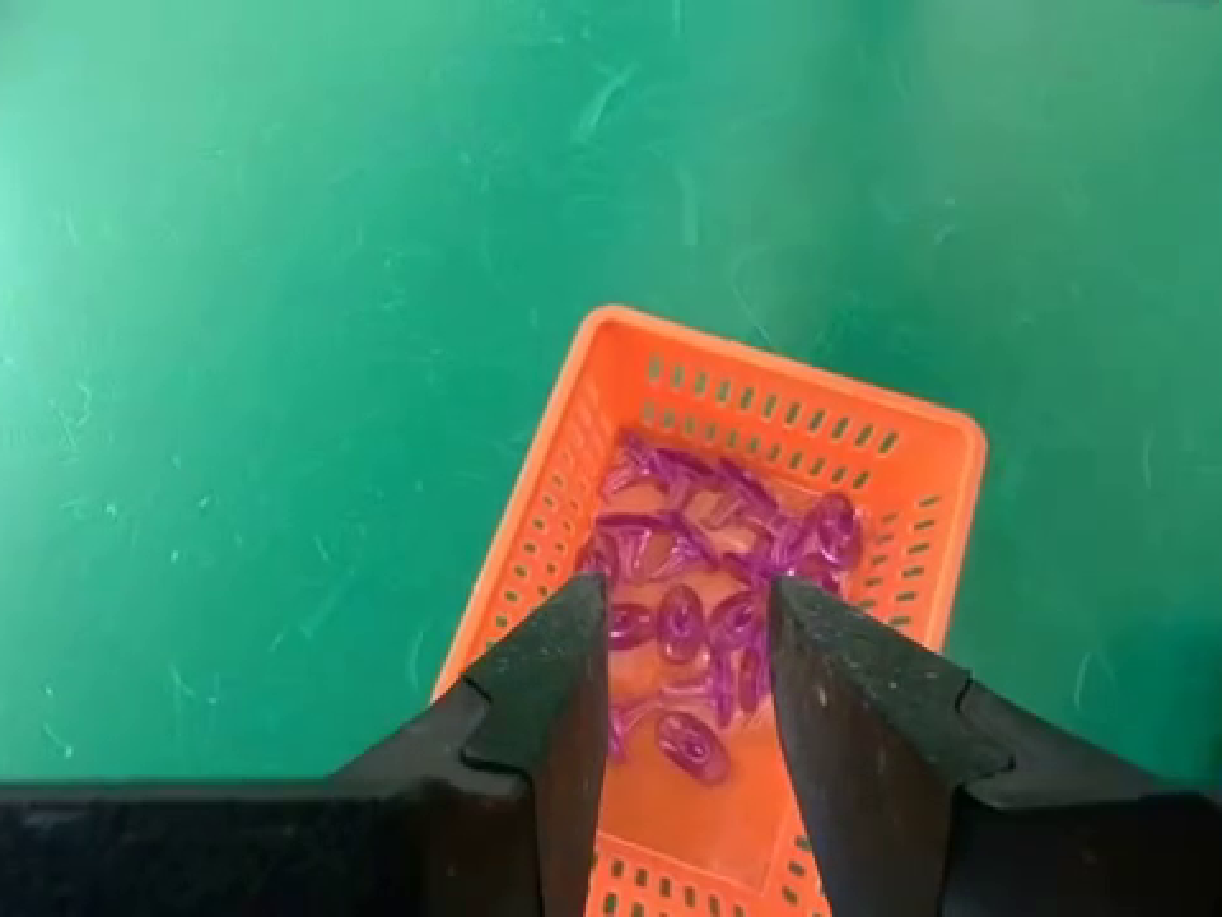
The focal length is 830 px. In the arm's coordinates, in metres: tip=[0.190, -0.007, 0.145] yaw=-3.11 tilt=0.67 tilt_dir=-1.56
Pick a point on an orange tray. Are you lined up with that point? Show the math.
Orange tray: pixel (701, 849)
Going straight down, the gripper lands at: (645, 684)
Gap right in the image: about 0.017 m
Gap up in the image: about -0.048 m
Image right, in the arm's axes = (cos(yaw), sin(yaw)) = (cos(-3.11), sin(-3.11)) = (-1.000, -0.032)
Image up, in the arm's axes = (-sin(yaw), cos(yaw)) = (0.032, -1.000)
Move = gap right * image right + gap up * image up = 0.017 * (-1.000, -0.032) + (-0.048) * (0.032, -1.000) = (-0.019, 0.047) m
Target = tip + move = (0.190, -0.007) + (-0.019, 0.047) = (0.171, 0.040) m
Distance to move = sqrt((-0.019)^2 + 0.047^2) = 0.051 m
Lined up (within 0.02 m)? 0.051 >= 0.02, so no
